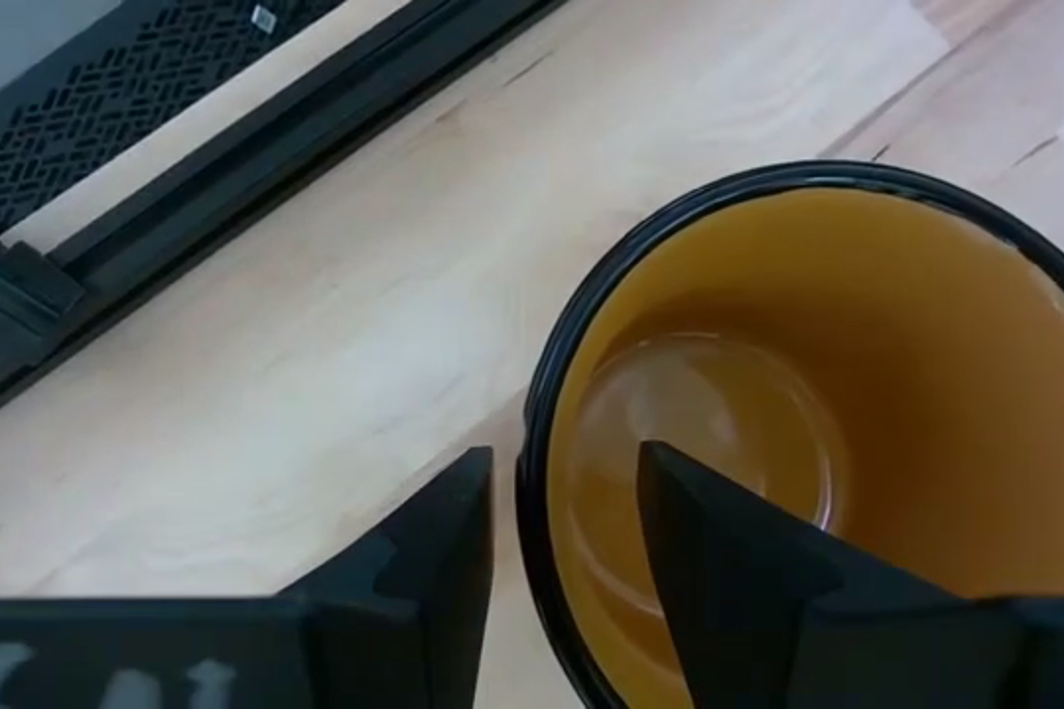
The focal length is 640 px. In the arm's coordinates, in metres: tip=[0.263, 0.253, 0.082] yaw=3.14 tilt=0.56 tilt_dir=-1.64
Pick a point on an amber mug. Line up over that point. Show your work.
Amber mug: pixel (814, 396)
Going straight down, the gripper lands at: (563, 472)
Gap right in the image ~ 0.078 m
Gap up in the image ~ 0.022 m
Image right, in the arm's axes = (cos(yaw), sin(yaw)) = (cos(3.14), sin(3.14)) = (-1.000, 0.002)
Image up, in the arm's axes = (-sin(yaw), cos(yaw)) = (-0.002, -1.000)
Move = gap right * image right + gap up * image up = 0.078 * (-1.000, 0.002) + 0.022 * (-0.002, -1.000) = (-0.078, -0.022) m
Goal = tip + move = (0.263, 0.253) + (-0.078, -0.022) = (0.185, 0.231) m
Length of the move = sqrt((-0.078)**2 + (-0.022)**2) = 0.081 m
Already lined up (within 0.02 m)? 0.081 >= 0.02, so no
